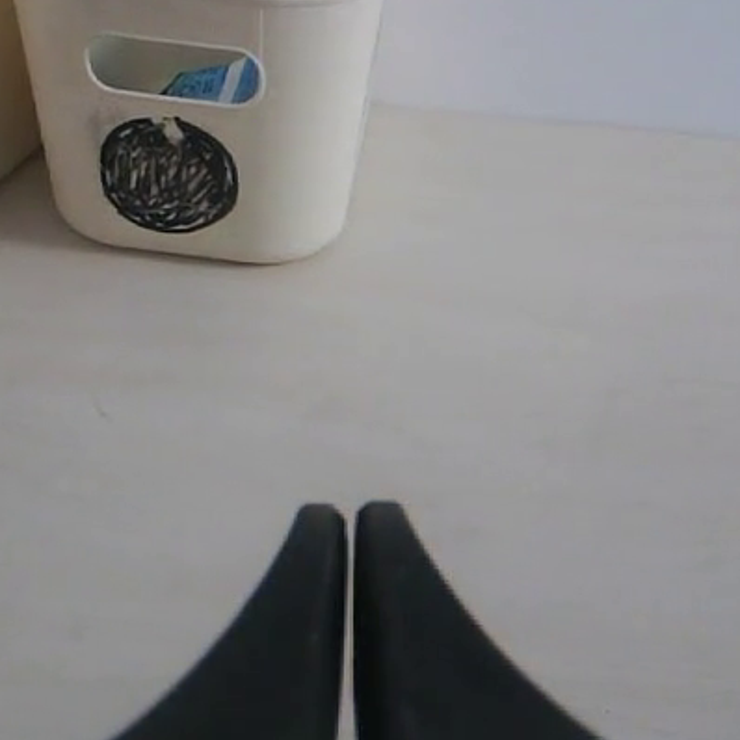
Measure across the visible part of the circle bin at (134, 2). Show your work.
True size ≈ 15.8 cm
Opposite edges: (34, 89), (367, 89)
Size in pixels = 367 - 34 = 333 px
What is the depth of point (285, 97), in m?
0.42
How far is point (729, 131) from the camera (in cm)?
66.1
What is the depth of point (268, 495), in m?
0.35
